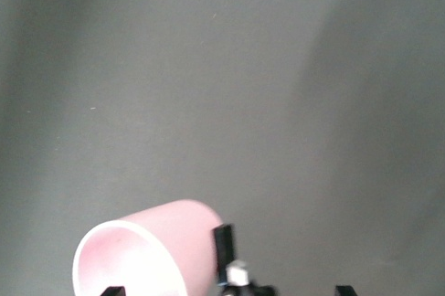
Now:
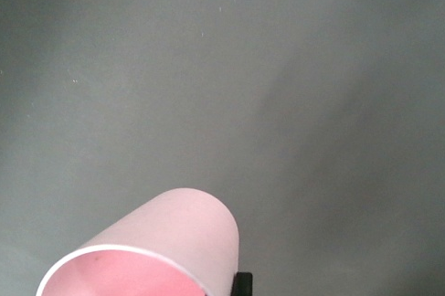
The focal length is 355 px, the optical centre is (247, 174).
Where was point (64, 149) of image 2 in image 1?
[90, 175]
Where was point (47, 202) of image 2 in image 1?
[80, 231]
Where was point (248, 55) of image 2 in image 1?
[247, 53]
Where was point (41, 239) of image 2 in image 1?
hidden
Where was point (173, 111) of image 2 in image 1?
[185, 121]
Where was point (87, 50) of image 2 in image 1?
[100, 76]
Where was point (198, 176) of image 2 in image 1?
[220, 183]
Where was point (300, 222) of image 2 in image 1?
[330, 216]
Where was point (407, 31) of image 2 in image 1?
[398, 1]
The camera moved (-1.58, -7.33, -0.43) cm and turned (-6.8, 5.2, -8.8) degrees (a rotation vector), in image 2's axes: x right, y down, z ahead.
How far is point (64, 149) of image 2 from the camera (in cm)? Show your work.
In image 1: (90, 175)
Lens distortion: small
With the camera's turn undone = (90, 175) rotated by (6.8, -5.2, 8.8) degrees = (53, 104)
Parallax in y = 104 - 149 = -45 px
Pixels from centre = 104 - 174 = -70 px
Depth = (focal length * move down - pixels from centre * move ahead) / parallax = (355 * (-7.33) - (-70) * (-0.43)) / (-45) = (-2602.15 - 30.1) / (-45) = -2632.25 / (-45) = 58.5 cm
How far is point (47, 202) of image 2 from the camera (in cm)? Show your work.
In image 1: (80, 231)
Lens distortion: small
With the camera's turn undone = (80, 231) rotated by (6.8, -5.2, 8.8) degrees = (36, 161)
Parallax in y = 161 - 202 = -41 px
Pixels from centre = 161 - 174 = -13 px
Depth = (focal length * move down - pixels from centre * move ahead) / parallax = (355 * (-7.33) - (-13) * (-0.43)) / (-41) = (-2602.15 - 5.59) / (-41) = -2607.74 / (-41) = 63.6 cm
